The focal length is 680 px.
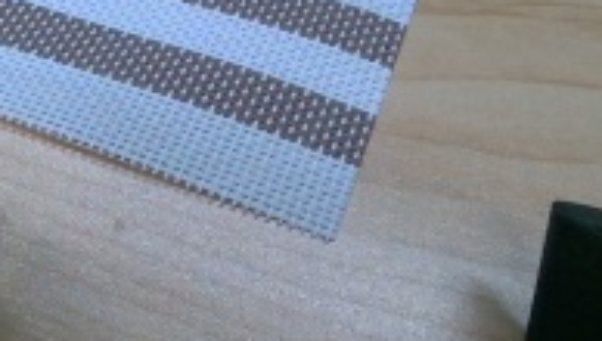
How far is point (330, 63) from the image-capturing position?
129 millimetres

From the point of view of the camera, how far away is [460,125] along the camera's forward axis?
0.126 metres

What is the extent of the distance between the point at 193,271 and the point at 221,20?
0.170ft

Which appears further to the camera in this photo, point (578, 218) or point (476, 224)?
point (476, 224)

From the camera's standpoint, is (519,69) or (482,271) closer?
(482,271)

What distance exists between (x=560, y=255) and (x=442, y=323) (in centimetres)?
2.7

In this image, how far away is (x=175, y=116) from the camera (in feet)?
0.388

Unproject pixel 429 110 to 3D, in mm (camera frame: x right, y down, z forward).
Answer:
(23, -11, 127)

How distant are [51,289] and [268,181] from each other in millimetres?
40

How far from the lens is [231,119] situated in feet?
0.392

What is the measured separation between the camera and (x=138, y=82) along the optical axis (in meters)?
0.121

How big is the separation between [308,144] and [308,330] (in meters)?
0.033

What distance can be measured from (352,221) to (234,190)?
20 millimetres

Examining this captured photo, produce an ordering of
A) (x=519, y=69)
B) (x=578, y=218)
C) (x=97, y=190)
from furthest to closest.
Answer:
(x=519, y=69) → (x=97, y=190) → (x=578, y=218)

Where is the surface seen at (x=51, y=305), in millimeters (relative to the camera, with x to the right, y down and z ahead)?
(-38, 21, 98)

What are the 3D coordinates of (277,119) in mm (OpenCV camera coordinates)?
(-5, -9, 121)

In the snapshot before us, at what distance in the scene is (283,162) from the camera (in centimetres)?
11.7

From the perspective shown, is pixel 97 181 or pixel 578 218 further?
pixel 97 181

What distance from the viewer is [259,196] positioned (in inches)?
4.44

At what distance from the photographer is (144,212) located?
0.108 metres

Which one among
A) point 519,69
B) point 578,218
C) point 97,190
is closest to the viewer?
point 578,218

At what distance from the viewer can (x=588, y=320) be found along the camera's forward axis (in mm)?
81

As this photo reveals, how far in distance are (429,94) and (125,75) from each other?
0.056 metres
